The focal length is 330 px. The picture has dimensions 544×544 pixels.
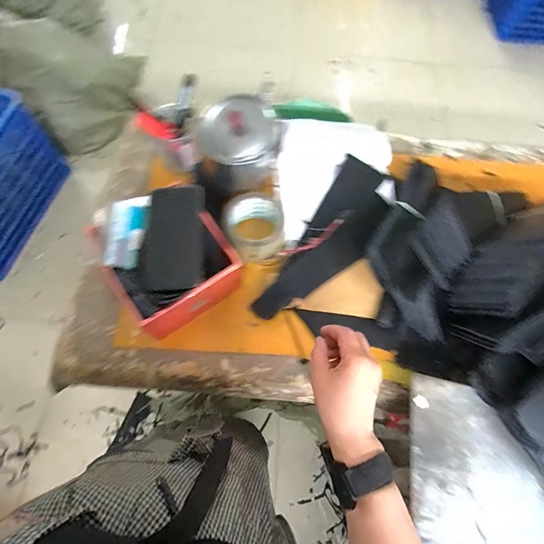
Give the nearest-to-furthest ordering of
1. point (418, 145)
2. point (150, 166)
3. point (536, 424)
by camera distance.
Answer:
1. point (536, 424)
2. point (150, 166)
3. point (418, 145)

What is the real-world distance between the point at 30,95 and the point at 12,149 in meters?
0.311

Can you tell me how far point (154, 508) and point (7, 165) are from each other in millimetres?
1327

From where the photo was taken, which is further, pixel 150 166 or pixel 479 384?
pixel 150 166

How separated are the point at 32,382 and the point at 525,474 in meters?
1.357

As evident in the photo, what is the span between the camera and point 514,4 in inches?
71.03

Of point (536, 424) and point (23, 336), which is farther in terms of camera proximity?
point (23, 336)

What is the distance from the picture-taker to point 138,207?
0.472m

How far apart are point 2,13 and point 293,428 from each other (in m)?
2.090

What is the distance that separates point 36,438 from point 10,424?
108 mm

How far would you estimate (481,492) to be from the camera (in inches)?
15.61

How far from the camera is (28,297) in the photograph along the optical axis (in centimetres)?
125.5

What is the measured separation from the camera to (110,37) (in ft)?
6.429

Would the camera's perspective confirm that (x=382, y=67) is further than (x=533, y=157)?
Yes

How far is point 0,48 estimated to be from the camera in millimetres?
1405

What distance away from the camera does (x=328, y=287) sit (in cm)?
51.7

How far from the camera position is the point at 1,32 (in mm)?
1361

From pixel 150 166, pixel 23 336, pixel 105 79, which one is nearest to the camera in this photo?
pixel 150 166

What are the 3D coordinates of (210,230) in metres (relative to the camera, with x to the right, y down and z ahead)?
(-0.087, -0.059, 0.475)

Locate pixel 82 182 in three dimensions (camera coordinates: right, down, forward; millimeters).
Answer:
(-875, -412, 1540)

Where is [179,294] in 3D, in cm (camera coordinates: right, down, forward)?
(-12.1, 3.0, 43.8)

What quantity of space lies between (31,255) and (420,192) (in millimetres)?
1436

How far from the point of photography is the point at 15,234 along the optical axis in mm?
1299
